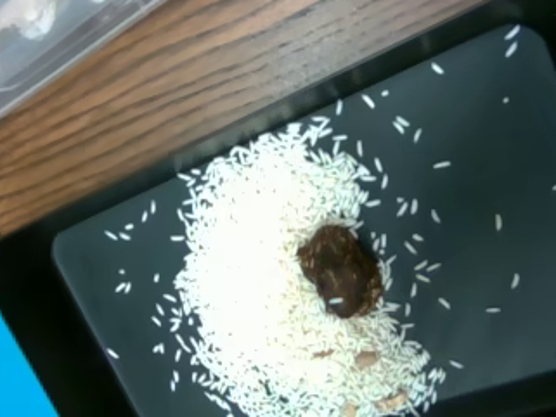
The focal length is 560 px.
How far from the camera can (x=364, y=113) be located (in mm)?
241

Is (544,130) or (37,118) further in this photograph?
(37,118)

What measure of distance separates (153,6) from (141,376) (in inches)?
7.28

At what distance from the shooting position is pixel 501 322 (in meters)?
0.25

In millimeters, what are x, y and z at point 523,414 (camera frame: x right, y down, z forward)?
(113, 95, 258)

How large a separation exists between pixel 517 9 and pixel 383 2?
0.165 ft

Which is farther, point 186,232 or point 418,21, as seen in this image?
point 186,232

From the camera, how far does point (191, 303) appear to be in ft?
0.91

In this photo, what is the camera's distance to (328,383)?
27.1cm

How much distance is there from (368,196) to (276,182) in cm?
4.1

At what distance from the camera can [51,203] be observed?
0.28 meters

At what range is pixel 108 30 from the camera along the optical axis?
0.819 feet

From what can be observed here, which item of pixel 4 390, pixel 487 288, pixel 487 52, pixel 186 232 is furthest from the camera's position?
pixel 4 390

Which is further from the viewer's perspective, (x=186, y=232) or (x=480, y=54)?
(x=186, y=232)

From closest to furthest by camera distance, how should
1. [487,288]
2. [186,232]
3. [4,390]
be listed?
1. [487,288]
2. [186,232]
3. [4,390]

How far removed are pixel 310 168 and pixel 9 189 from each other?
15.8 cm

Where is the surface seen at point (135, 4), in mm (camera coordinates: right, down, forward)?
(-61, -88, 244)

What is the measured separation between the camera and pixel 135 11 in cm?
24.5

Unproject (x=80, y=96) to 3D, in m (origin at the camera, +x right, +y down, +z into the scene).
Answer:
(-0.094, -0.054, 0.267)

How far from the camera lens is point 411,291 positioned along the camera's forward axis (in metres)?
0.25

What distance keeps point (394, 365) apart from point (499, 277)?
0.06m

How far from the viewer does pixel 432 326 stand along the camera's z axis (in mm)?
256

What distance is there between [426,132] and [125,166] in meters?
0.14
